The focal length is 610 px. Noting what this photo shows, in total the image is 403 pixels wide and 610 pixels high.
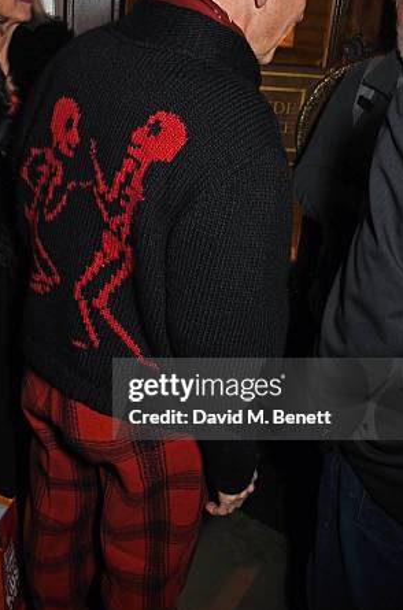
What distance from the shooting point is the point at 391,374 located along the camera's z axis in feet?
3.41

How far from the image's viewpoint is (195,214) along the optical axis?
3.05 feet

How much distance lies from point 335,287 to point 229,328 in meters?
0.22

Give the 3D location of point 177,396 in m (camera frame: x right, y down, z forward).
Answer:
(-0.05, 0.17, 1.17)

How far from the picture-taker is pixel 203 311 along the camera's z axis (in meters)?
1.01

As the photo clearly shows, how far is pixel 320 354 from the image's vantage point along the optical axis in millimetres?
1125

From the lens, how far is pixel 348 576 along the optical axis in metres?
1.29

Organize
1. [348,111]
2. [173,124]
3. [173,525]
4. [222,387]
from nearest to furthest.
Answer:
[173,124]
[222,387]
[173,525]
[348,111]

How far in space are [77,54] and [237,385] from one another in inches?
26.1

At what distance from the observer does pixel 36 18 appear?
1.94 metres

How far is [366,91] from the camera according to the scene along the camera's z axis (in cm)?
195

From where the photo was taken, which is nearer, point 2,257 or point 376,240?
point 376,240

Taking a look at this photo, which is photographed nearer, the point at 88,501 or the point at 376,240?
the point at 376,240

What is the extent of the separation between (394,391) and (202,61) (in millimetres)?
635

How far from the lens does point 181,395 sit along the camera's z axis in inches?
45.8

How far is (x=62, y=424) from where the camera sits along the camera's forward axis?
1247 mm

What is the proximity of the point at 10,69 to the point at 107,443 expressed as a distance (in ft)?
4.27

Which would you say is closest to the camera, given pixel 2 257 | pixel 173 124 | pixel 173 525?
pixel 173 124

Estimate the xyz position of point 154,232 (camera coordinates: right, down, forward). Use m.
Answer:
(-0.08, -0.12, 0.97)

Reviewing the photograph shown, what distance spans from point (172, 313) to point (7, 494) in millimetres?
1298

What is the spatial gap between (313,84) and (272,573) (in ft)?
5.91

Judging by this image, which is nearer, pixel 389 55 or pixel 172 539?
pixel 172 539

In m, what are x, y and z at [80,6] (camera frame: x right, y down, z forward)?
(-0.44, -1.09, 2.11)
